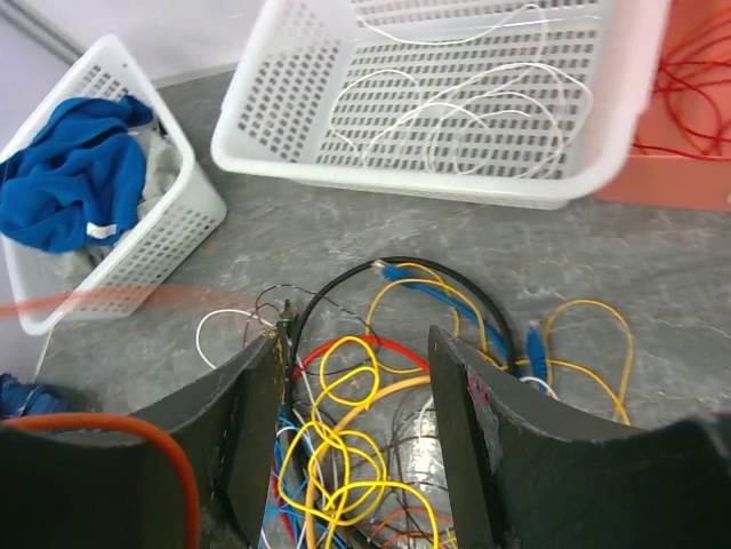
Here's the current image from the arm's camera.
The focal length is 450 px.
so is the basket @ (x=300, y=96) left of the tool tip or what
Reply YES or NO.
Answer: YES
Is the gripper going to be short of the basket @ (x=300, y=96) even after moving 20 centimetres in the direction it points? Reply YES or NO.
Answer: YES
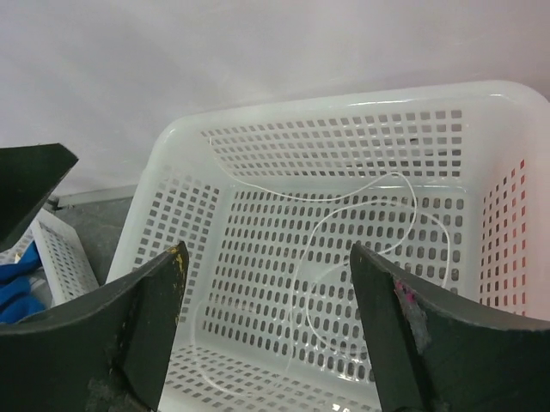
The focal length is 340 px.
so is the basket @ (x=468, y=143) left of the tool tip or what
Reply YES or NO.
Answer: NO
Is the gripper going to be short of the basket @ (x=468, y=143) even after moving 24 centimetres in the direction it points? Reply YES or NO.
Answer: NO
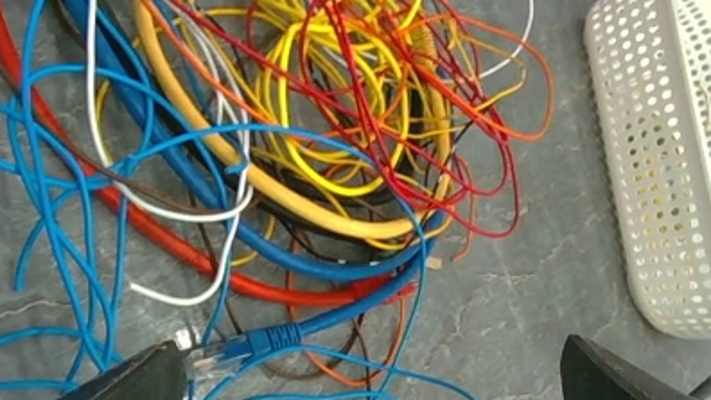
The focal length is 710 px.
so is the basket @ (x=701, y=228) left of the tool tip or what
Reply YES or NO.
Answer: NO
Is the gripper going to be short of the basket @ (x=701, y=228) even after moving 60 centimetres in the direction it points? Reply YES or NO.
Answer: NO
